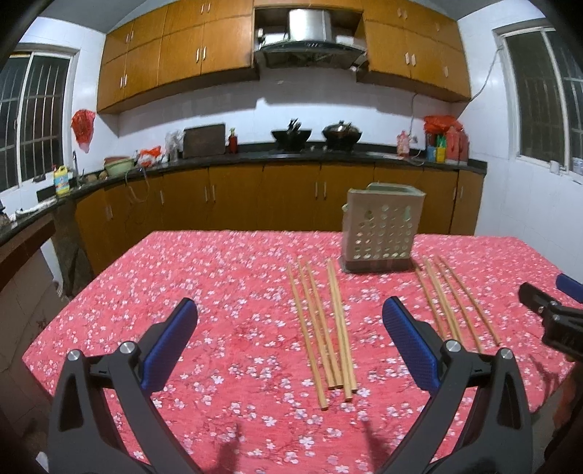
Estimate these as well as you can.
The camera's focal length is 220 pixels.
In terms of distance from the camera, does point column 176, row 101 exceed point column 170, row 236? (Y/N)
Y

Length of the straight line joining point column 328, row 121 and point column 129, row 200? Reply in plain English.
Straight-line distance, point column 328, row 121 to point column 129, row 200: 1.85 m.

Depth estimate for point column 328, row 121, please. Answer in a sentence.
Looking through the camera, point column 328, row 121 is about 1.81 m away.

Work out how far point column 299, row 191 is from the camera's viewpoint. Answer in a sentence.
From where the picture was taken, point column 299, row 191 is about 1.49 m away.

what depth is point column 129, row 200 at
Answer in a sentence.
Relative to the camera, point column 129, row 200 sits at a depth of 1.46 m.

